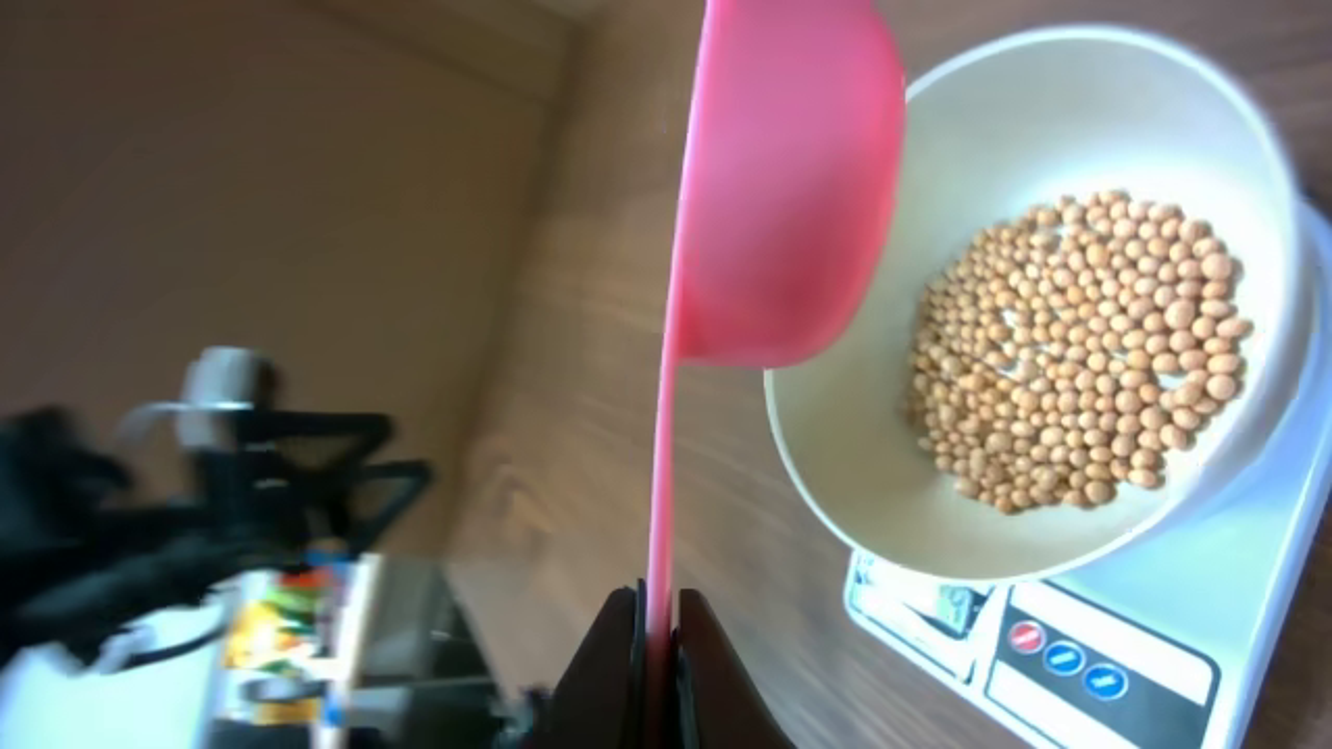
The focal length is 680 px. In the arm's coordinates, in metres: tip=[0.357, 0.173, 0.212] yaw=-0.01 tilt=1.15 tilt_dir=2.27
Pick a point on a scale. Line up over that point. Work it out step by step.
Scale: pixel (1166, 627)
Where the gripper would land: (1215, 617)
Error right in the image ≈ -0.013 m
Error up in the image ≈ -0.003 m
Image right, in the arm's axes = (cos(yaw), sin(yaw)) = (cos(-0.01), sin(-0.01)) = (1.000, -0.010)
Image up, in the arm's axes = (-sin(yaw), cos(yaw)) = (0.010, 1.000)
Move = error right × image right + error up × image up = -0.013 × (1.000, -0.010) + (-0.003) × (0.010, 1.000) = (-0.013, -0.003) m
New position = tip + move = (0.357, 0.173) + (-0.013, -0.003) = (0.344, 0.170) m
Length of the move = √((-0.013)² + (-0.003)²) = 0.013 m
Lined up before moving (within 0.02 m)? 0.013 < 0.02, so yes
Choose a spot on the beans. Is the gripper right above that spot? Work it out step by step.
Beans: pixel (1072, 354)
Where the gripper would land: (1215, 617)
Error right in the image ≈ -0.013 m
Error up in the image ≈ 0.083 m
Image right, in the arm's axes = (cos(yaw), sin(yaw)) = (cos(-0.01), sin(-0.01)) = (1.000, -0.010)
Image up, in the arm's axes = (-sin(yaw), cos(yaw)) = (0.010, 1.000)
Move = error right × image right + error up × image up = -0.013 × (1.000, -0.010) + 0.083 × (0.010, 1.000) = (-0.012, 0.083) m
New position = tip + move = (0.357, 0.173) + (-0.012, 0.083) = (0.345, 0.256) m
Length of the move = √((-0.012)² + 0.083²) = 0.084 m
Lined up (within 0.02 m)? 0.084 ≥ 0.02, so no
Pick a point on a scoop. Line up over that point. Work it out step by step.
Scoop: pixel (781, 190)
Where the gripper would land: (1215, 617)
Error right in the image ≈ 0.017 m (measured parallel to the ground, though from here the point appears left of the landing spot)
Error up in the image ≈ 0.065 m
Image right, in the arm's axes = (cos(yaw), sin(yaw)) = (cos(-0.01), sin(-0.01)) = (1.000, -0.010)
Image up, in the arm's axes = (-sin(yaw), cos(yaw)) = (0.010, 1.000)
Move = error right × image right + error up × image up = 0.017 × (1.000, -0.010) + 0.065 × (0.010, 1.000) = (0.018, 0.065) m
New position = tip + move = (0.357, 0.173) + (0.018, 0.065) = (0.375, 0.238) m
Length of the move = √(0.018² + 0.065²) = 0.067 m
Lined up before moving (within 0.02 m)? 0.067 ≥ 0.02, so no
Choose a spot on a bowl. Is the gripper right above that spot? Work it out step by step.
Bowl: pixel (1249, 125)
Where the gripper would land: (1215, 617)
Error right in the image ≈ 0.056 m
Error up in the image ≈ 0.103 m
Image right, in the arm's axes = (cos(yaw), sin(yaw)) = (cos(-0.01), sin(-0.01)) = (1.000, -0.010)
Image up, in the arm's axes = (-sin(yaw), cos(yaw)) = (0.010, 1.000)
Move = error right × image right + error up × image up = 0.056 × (1.000, -0.010) + 0.103 × (0.010, 1.000) = (0.057, 0.102) m
New position = tip + move = (0.357, 0.173) + (0.057, 0.102) = (0.414, 0.275) m
Length of the move = √(0.057² + 0.102²) = 0.117 m
Lined up (within 0.02 m)? 0.117 ≥ 0.02, so no
